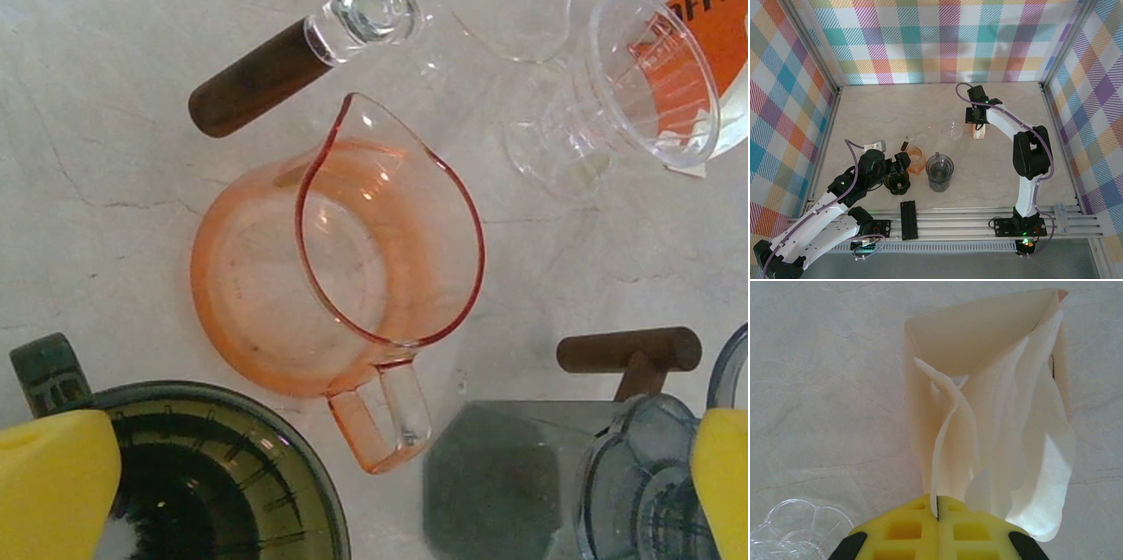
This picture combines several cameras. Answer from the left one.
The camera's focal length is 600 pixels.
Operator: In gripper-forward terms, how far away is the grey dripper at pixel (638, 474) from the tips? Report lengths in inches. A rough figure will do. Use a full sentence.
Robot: In the pointing direction, the distance still to close between the jaws and the grey dripper at pixel (638, 474) is 3 in.
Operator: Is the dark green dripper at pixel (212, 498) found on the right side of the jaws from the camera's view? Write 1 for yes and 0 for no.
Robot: 0
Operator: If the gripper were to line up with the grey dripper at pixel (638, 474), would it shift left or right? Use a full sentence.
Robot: Measured against the claw, the grey dripper at pixel (638, 474) lies right.
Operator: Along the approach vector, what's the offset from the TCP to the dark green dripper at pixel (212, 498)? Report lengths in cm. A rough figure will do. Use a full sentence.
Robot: Depth-wise, along the approach, the dark green dripper at pixel (212, 498) lies in front of the fingers by 6 cm.
